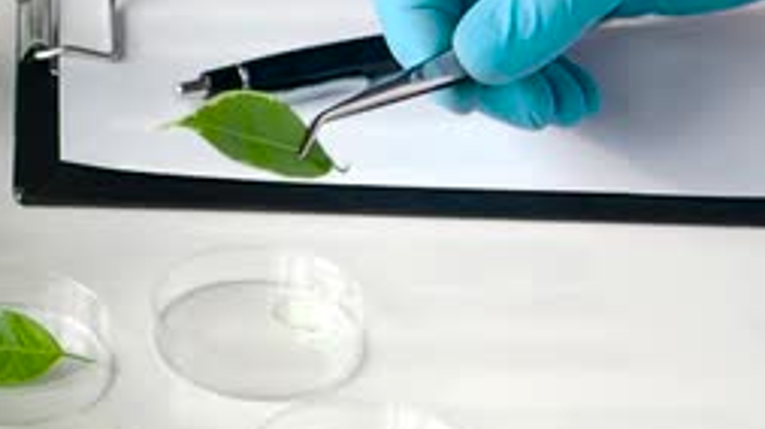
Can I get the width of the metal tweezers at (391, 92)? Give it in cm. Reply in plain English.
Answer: In reality, the metal tweezers at (391, 92) is 0.9 centimetres wide.
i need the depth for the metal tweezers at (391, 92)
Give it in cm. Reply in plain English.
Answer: From the lens, the metal tweezers at (391, 92) is about 125.2 centimetres away.
